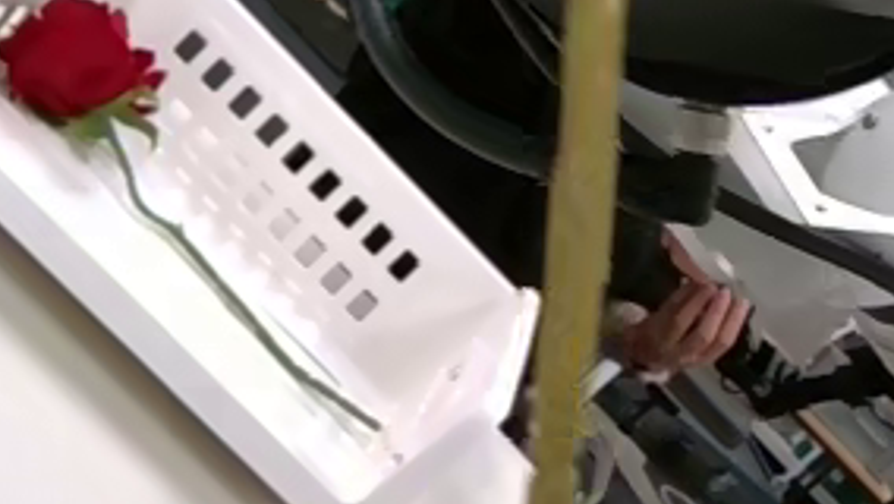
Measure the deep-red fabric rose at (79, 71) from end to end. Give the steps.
Real span ≈ 6.8 cm
Opposite edges: (33, 110), (127, 31)
Apparent span = √((127 - 33)² + (110 - 31)²) = 123 px
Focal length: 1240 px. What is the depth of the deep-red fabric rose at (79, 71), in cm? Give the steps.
Depth = focal length × real span / apparent span = 1240 × 6.8 / 123 = 68.6 cm
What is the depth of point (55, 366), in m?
0.552
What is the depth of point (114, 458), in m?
0.535
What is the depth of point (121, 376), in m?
0.587
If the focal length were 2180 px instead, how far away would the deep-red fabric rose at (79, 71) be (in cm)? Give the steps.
Depth = focal length × real span / apparent span = 2180 × 6.8 / 123 = 120.5 cm
